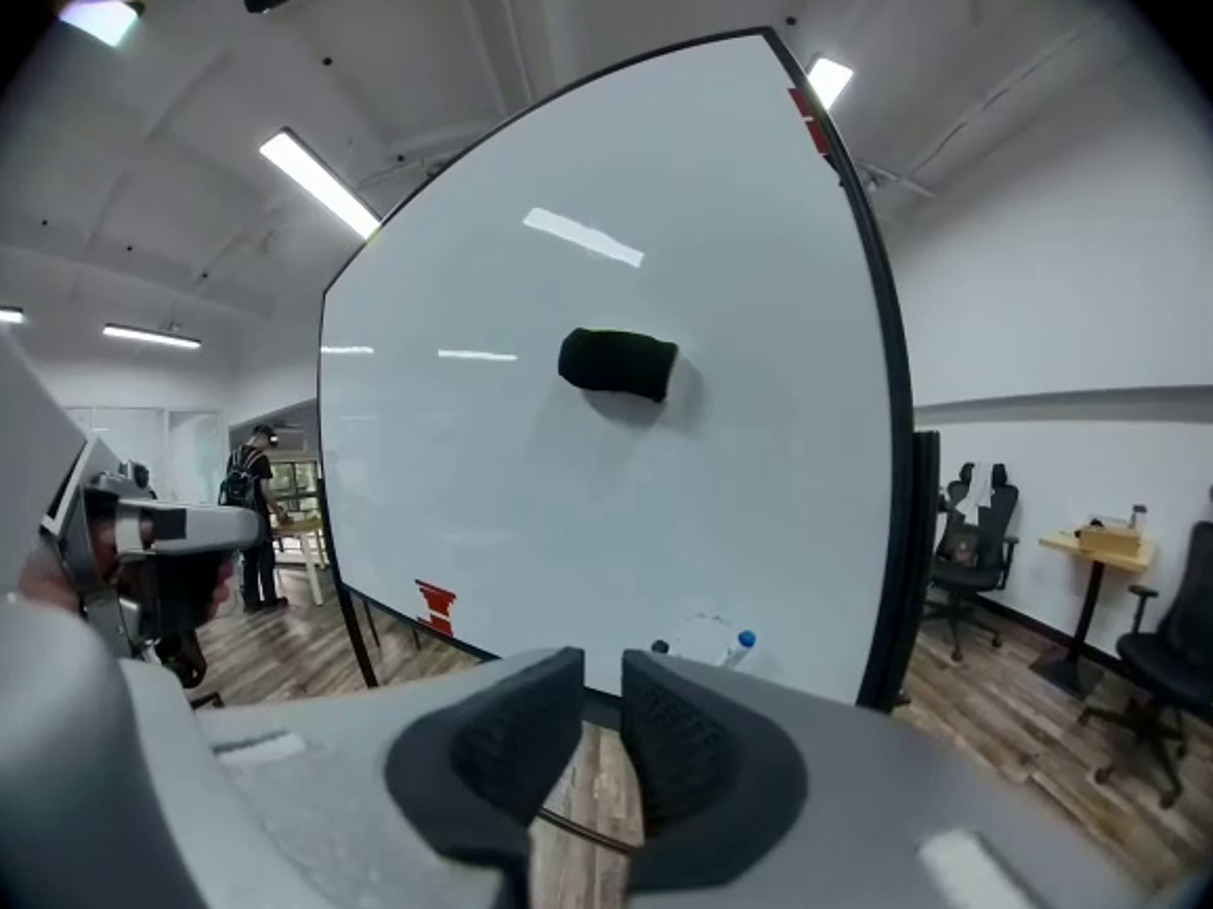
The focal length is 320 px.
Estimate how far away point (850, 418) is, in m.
0.23
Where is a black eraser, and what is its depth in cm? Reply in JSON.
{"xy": [618, 364], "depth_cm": 27.7}
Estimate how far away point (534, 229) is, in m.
0.34
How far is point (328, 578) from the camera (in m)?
3.08
